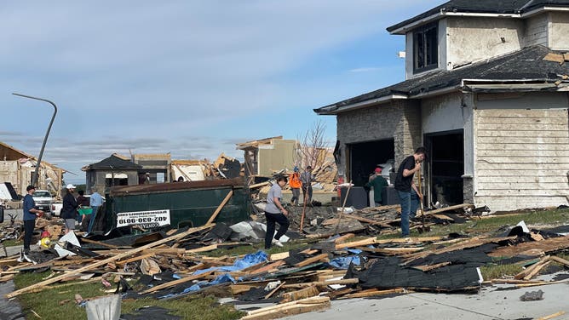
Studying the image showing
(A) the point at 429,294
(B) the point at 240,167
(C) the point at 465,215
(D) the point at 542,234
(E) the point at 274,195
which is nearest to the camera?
(A) the point at 429,294

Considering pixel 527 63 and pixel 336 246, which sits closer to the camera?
pixel 336 246

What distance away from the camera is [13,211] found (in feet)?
140

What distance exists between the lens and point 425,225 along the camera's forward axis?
15859 millimetres

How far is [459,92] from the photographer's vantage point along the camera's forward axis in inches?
774

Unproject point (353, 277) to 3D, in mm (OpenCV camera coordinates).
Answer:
(904, 1536, 8719)

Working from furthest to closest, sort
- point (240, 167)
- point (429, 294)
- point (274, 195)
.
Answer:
point (240, 167), point (274, 195), point (429, 294)

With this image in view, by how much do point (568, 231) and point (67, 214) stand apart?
13399 millimetres

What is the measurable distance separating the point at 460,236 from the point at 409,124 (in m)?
9.97

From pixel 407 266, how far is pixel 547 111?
1168 cm

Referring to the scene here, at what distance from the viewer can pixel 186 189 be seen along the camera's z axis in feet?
62.1

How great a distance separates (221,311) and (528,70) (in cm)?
1444

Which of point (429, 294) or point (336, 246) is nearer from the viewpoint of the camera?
point (429, 294)

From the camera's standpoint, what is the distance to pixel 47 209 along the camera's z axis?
4281cm

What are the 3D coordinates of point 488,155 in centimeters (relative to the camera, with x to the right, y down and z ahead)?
(584, -13, 1917)

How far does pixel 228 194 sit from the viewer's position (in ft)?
62.2

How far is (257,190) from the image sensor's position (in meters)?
26.3

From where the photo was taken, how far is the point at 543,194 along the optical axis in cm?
1916

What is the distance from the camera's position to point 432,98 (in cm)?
2153

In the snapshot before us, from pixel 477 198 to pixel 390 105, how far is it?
5318 millimetres

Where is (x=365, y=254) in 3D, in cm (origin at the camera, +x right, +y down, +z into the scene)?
(130, 152, 1073)

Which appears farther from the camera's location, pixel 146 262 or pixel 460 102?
pixel 460 102

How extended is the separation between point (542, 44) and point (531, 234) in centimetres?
1352
